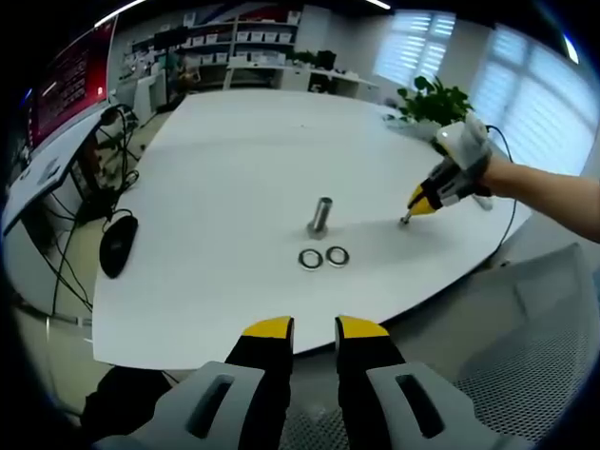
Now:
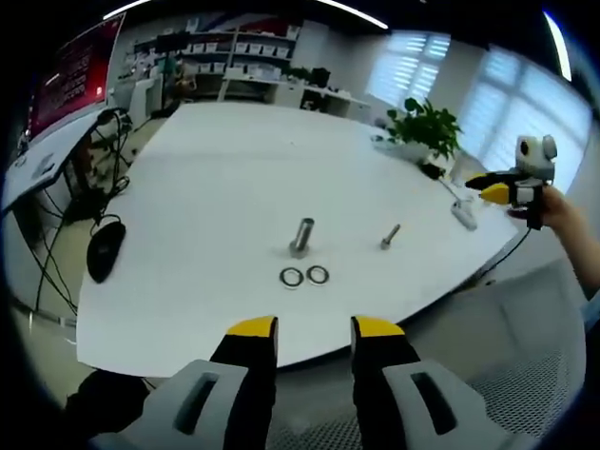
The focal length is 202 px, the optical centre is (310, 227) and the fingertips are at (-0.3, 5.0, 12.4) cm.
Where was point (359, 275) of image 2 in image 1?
[379, 256]
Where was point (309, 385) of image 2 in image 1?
[328, 371]
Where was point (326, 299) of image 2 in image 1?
[347, 282]
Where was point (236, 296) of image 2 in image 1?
[254, 283]
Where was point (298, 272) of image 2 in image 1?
[317, 253]
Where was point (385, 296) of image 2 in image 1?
[404, 278]
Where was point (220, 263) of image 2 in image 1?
[236, 249]
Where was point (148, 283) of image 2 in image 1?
[163, 277]
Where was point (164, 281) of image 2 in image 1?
[180, 272]
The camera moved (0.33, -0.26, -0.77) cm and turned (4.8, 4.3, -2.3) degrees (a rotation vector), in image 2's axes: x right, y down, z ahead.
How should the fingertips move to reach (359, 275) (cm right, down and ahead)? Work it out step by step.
Match in image 1: (379, 256)
Lens distortion: small
Corrected for the turn = (379, 256) rotated by (-4.8, -4.3, 2.3) degrees = (362, 275)
Disparity in x = 362 - 359 = 3 px, too small to triangulate
Depth: about 32.9 cm
Right of the camera: about 8.4 cm
Down from the camera: about 8.1 cm
From the fingertips = (right, down, depth) - fingertips = (8.4, 8.1, 32.9) - (-0.3, 5.0, 12.4) = (8.7, 3.1, 20.5) cm
Between the fingers? no
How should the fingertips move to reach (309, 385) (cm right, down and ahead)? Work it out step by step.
Match in image 1: (328, 371)
Lens distortion: too large to triangulate
Depth: about 19.1 cm
Right of the camera: about -0.1 cm
Down from the camera: about 19.3 cm
From the fingertips = (right, down, depth) - fingertips = (-0.1, 19.3, 19.1) - (-0.3, 5.0, 12.4) = (0.2, 14.3, 6.7) cm
Between the fingers? no
